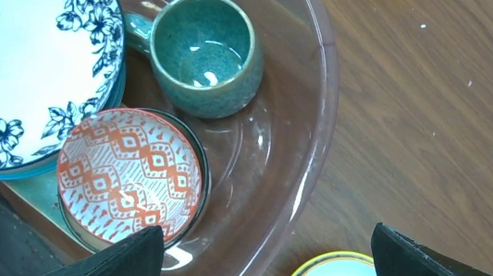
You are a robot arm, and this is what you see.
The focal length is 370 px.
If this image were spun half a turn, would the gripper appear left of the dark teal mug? Yes
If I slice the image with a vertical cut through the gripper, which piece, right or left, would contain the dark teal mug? Left
